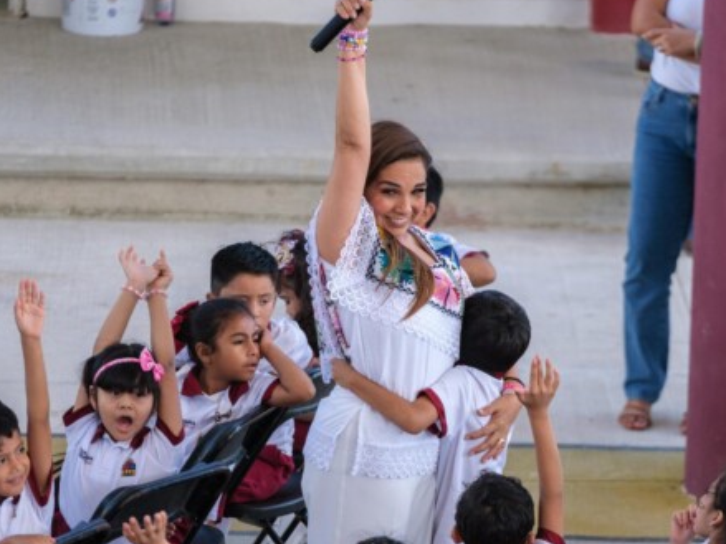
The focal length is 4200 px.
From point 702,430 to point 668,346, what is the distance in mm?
1502

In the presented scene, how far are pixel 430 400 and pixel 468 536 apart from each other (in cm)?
66

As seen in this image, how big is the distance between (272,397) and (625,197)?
24.6 ft

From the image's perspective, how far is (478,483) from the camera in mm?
8434

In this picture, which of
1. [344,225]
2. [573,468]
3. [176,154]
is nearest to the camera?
[344,225]

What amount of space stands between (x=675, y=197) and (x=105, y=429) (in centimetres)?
373

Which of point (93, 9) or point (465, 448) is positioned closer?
point (465, 448)

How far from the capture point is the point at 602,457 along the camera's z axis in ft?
43.9

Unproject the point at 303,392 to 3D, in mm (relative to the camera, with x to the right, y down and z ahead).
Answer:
(-146, 297, 10324)

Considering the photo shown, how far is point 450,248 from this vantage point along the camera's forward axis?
30.8 feet

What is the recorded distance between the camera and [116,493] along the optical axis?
29.9ft

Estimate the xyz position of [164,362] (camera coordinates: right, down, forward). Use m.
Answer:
(-0.48, 0.22, 10.16)

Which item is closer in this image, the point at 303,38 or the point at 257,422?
the point at 257,422

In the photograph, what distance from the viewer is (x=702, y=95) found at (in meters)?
12.2

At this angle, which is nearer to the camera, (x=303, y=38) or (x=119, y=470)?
(x=119, y=470)

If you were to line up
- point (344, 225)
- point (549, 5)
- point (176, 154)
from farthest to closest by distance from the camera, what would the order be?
1. point (549, 5)
2. point (176, 154)
3. point (344, 225)

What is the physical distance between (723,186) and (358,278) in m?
3.62

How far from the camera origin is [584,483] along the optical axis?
12966 mm

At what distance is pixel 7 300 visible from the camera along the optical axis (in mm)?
15344

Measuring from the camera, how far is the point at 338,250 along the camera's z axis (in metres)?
8.51

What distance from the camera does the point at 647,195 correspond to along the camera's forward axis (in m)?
13.3

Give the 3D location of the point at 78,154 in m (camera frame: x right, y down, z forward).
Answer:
(-1.16, -0.48, 17.18)

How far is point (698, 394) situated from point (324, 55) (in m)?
7.44
